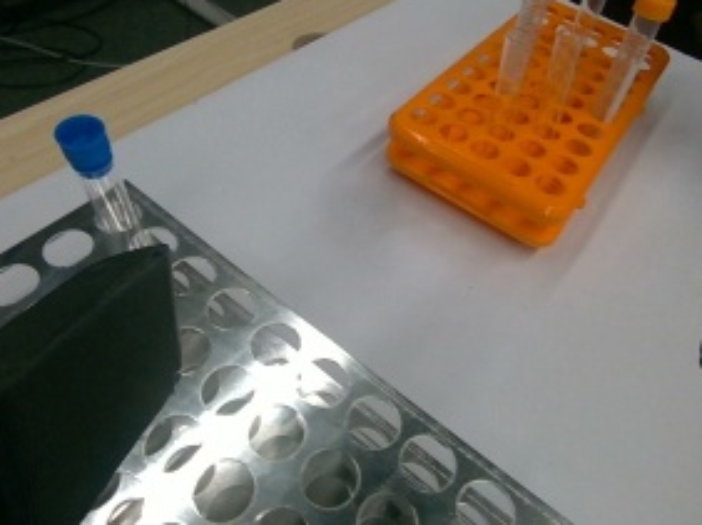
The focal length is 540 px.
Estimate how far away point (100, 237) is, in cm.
22.4
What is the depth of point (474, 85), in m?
0.371
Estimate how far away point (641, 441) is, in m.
0.273
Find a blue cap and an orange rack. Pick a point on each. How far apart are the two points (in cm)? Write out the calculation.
Blue cap: at (80, 135), depth ≈ 18.9 cm
Orange rack: at (509, 155), depth ≈ 32.9 cm
Difference across the image ≈ 18.1 cm
Depth difference = 32.9 - 18.9 = 14.0 cm
Total distance = √(difference across the image² + depth difference²) = √(18.1² + 14.0²) = 22.9 cm
